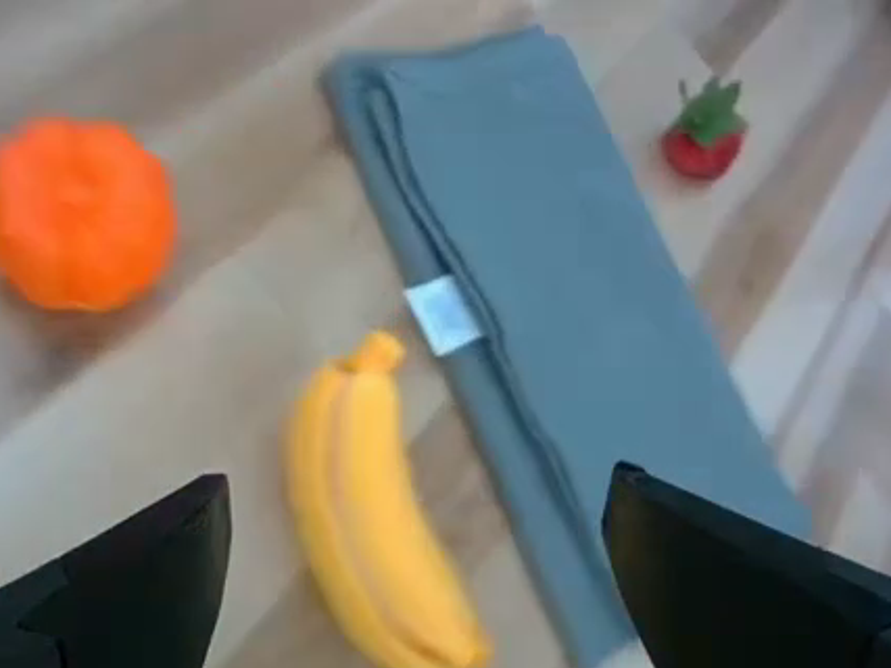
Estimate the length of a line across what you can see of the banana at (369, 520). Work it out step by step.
Actual span: about 3.6 cm
Opposite edges: (301, 541), (421, 506)
Apparent span = sqrt((421 - 301)^2 + (541 - 506)^2) = 125 px
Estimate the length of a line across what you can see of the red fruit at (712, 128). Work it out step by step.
Actual span: about 3.1 cm
Opposite edges: (678, 117), (743, 139)
Apparent span = sqrt((743 - 678)^2 + (139 - 117)^2) = 69 px
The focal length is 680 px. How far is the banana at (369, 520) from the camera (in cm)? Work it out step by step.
Depth = focal length * actual span / apparent span = 680 * 3.6 / 125 = 19.6 cm
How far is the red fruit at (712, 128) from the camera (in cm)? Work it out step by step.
Depth = focal length * actual span / apparent span = 680 * 3.1 / 69 = 30.6 cm
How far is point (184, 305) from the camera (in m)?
0.21
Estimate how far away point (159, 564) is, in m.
0.08
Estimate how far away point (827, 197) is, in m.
0.37
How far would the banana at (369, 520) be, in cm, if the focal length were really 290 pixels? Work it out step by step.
Depth = focal length * actual span / apparent span = 290 * 3.6 / 125 = 8.4 cm
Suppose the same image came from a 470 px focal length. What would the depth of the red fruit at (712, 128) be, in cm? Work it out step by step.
Depth = focal length * actual span / apparent span = 470 * 3.1 / 69 = 21.1 cm
